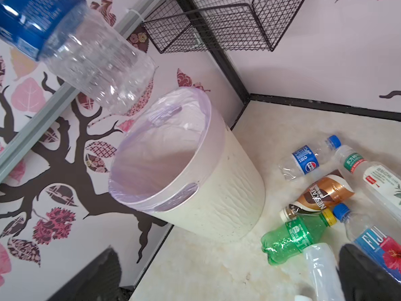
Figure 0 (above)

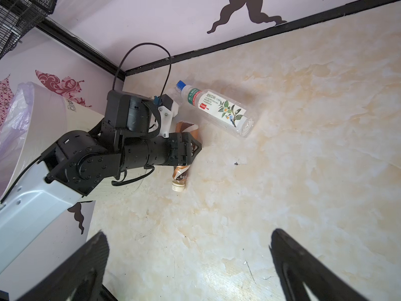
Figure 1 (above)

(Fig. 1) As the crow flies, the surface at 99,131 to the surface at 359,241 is 0.44 meters.
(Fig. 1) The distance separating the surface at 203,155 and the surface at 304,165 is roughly 0.22 meters.
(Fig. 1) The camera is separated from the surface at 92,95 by 0.65 meters.
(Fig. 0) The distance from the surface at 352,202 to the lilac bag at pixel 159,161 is 0.47 meters.
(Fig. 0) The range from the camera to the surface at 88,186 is 0.64 meters.
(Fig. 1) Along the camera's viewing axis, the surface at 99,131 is 0.29 meters out.
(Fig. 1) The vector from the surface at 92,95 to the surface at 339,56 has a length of 0.78 meters.
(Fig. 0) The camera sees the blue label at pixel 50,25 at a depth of 0.18 meters.
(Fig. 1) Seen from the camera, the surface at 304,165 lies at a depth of 0.32 meters.
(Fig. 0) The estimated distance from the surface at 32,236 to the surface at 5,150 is 0.21 meters.
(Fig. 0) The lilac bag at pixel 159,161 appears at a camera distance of 0.62 meters.
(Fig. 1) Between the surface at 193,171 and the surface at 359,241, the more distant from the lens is the surface at 193,171.
